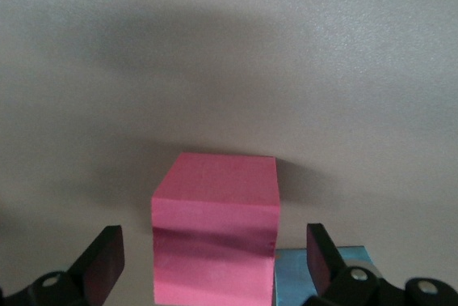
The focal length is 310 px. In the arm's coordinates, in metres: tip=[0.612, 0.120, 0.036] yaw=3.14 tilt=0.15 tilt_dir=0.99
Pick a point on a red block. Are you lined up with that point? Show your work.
Red block: at (216, 231)
Going straight down, the gripper lands at: (215, 228)
Gap right in the image ≈ 0.003 m
Gap up in the image ≈ 0.010 m
Image right, in the arm's axes = (cos(yaw), sin(yaw)) = (cos(3.14), sin(3.14)) = (-1.000, 0.002)
Image up, in the arm's axes = (-sin(yaw), cos(yaw)) = (-0.002, -1.000)
Move = gap right * image right + gap up * image up = 0.003 * (-1.000, 0.002) + 0.010 * (-0.002, -1.000) = (-0.003, -0.010) m
Target = tip + move = (0.612, 0.120) + (-0.003, -0.010) = (0.609, 0.110) m
Length of the move = sqrt((-0.003)^2 + (-0.010)^2) = 0.010 m
Lined up (within 0.02 m)? 0.010 < 0.02, so yes
